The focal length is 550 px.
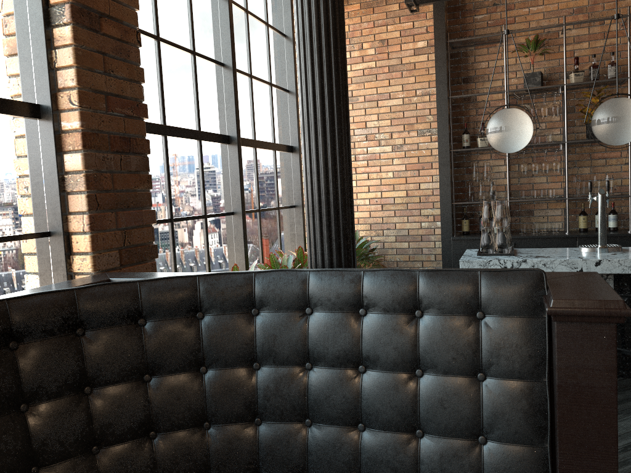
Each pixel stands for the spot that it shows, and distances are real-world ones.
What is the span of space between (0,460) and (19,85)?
1567 millimetres

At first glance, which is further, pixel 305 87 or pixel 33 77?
pixel 33 77

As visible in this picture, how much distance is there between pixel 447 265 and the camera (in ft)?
19.6

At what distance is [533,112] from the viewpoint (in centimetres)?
562

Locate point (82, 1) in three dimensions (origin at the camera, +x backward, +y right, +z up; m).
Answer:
(-2.38, -1.01, 1.02)

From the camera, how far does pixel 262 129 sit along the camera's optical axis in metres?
4.56

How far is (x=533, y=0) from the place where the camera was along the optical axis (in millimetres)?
5838

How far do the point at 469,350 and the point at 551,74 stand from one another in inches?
203

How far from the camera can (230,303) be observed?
1.78 m

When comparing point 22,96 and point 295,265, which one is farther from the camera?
point 295,265

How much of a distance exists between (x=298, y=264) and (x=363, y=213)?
95.5 inches

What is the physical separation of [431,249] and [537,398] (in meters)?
4.59

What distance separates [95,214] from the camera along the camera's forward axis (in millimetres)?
2420

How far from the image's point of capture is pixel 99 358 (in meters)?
1.64

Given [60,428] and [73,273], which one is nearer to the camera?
[60,428]

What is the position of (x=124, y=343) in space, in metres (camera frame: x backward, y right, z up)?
(-1.68, -0.59, -0.33)

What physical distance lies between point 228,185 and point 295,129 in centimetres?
136

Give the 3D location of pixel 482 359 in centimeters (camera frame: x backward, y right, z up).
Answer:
(-156, 48, -35)

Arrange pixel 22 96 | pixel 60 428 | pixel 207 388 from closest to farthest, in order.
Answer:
pixel 60 428, pixel 207 388, pixel 22 96

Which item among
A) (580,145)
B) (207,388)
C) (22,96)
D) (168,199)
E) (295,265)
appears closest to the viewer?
(207,388)

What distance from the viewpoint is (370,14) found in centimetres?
603

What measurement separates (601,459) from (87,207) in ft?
6.92

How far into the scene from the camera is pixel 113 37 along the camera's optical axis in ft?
8.44
